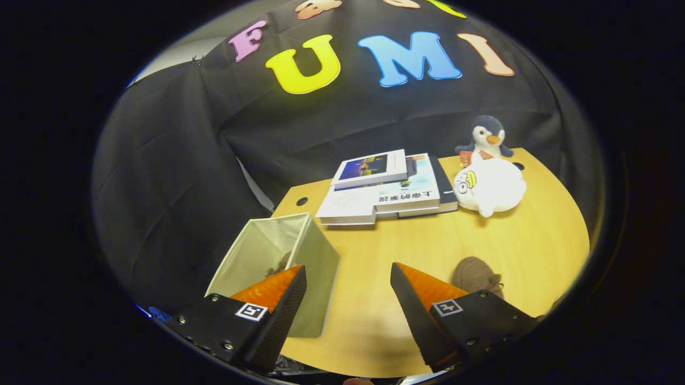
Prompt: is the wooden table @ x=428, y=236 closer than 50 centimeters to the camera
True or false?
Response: True

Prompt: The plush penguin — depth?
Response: 32.5 centimeters

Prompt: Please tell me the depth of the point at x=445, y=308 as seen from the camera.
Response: 6.1 centimeters

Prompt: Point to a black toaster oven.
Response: No black toaster oven in view

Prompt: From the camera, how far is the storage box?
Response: 42.8 centimeters

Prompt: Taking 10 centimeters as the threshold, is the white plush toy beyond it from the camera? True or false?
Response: True

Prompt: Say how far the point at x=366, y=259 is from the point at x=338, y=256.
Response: 7.0 centimeters

